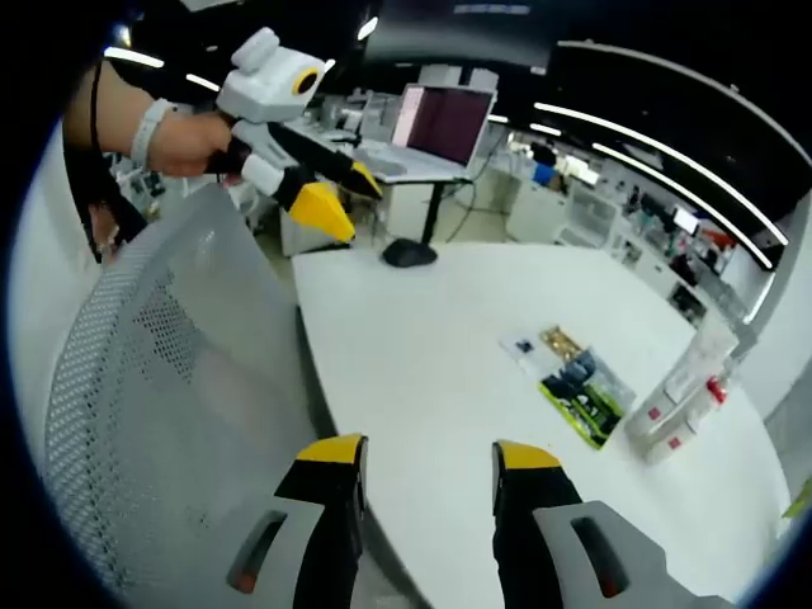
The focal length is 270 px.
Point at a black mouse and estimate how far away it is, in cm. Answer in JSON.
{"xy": [404, 253], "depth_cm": 45.2}
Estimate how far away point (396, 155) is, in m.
0.609
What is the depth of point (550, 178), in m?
2.460
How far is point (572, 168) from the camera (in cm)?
430.1
